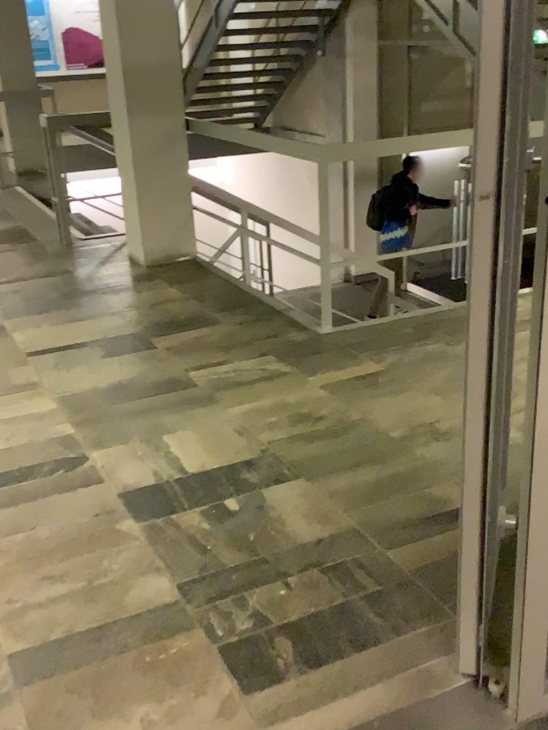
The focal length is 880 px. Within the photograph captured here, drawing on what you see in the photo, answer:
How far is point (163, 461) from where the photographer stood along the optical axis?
123 inches

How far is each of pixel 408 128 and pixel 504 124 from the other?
296cm

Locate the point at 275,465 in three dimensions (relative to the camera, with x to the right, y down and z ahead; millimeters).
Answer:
(7, 349, 3056)

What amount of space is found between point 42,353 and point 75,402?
69 cm

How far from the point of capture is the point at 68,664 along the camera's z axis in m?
2.11

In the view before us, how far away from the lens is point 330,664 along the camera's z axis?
2.07 m

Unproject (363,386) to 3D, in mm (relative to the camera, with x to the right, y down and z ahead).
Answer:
(373, 89, 3669)

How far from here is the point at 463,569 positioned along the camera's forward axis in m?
1.87

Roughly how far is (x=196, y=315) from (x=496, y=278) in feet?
10.5

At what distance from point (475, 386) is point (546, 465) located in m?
0.20

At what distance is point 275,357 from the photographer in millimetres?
4053

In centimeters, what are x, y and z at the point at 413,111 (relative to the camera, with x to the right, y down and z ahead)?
(69, -126, 439)

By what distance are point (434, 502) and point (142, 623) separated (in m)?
0.99

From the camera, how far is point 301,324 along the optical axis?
4544mm

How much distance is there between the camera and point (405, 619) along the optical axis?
7.25 ft

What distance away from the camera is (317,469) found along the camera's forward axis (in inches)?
118

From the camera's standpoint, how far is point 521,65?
1507 millimetres

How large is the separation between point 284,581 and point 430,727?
25.4 inches
